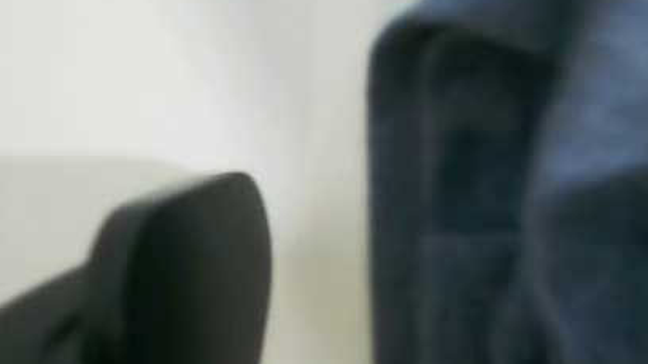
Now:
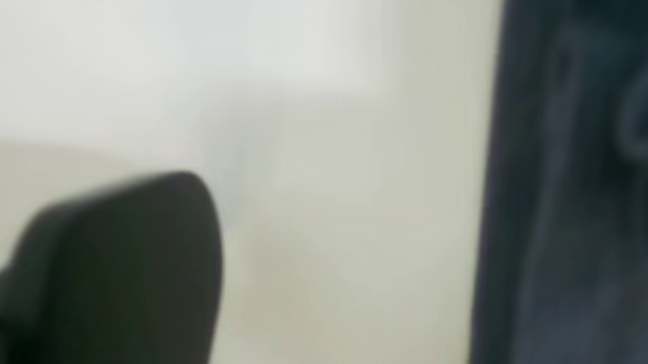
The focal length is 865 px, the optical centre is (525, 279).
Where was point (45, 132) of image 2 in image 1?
out of view
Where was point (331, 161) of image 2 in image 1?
out of view
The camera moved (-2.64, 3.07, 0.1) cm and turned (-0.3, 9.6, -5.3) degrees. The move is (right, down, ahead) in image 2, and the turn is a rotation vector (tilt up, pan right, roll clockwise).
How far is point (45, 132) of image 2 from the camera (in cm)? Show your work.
Match in image 1: out of view, so can't triangulate
Depth by eye: about 11.7 cm
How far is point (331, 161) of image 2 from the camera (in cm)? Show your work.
Match in image 1: out of view, so can't triangulate
Depth by eye: about 12.6 cm
